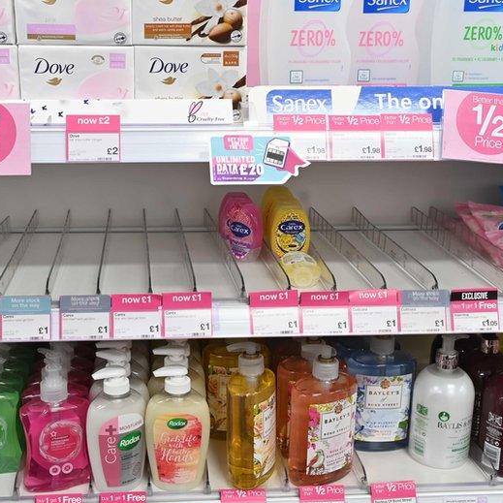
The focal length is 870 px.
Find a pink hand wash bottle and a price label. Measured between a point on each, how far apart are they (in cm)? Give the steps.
Pink hand wash bottle: pixel (55, 435), depth ≈ 127.6 cm
Price label: pixel (489, 128), depth ≈ 114.0 cm
Gap across the image ≈ 72.4 cm
Depth gap = 127.6 - 114.0 = 13.6 cm
Total distance = √(gap across the image² + depth gap²) = √(72.4² + 13.6²) = 73.7 cm
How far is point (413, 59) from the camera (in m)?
1.210
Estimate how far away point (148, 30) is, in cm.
117.6
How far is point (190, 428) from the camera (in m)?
1.252
